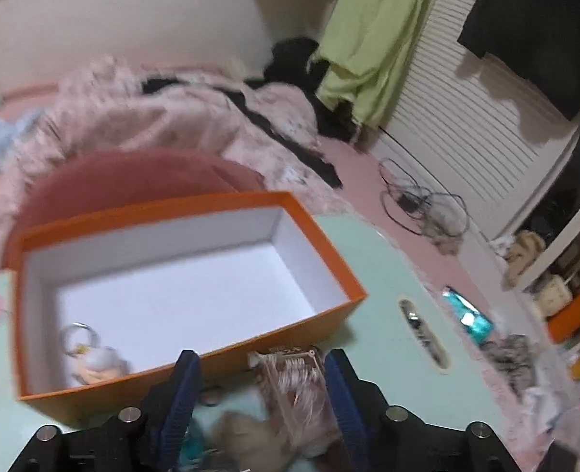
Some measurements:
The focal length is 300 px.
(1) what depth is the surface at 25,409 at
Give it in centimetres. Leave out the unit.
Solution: 11.9
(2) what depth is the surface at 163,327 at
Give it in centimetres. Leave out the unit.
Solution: 20.7
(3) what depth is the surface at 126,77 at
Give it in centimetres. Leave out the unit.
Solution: 79.4
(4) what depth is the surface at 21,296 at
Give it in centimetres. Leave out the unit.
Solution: 13.6
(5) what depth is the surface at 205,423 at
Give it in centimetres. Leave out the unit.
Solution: 16.7
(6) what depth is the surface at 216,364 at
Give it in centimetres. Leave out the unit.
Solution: 16.0
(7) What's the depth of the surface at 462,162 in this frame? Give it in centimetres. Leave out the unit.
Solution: 75.4
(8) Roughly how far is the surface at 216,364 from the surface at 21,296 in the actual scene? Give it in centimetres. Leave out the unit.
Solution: 14.5
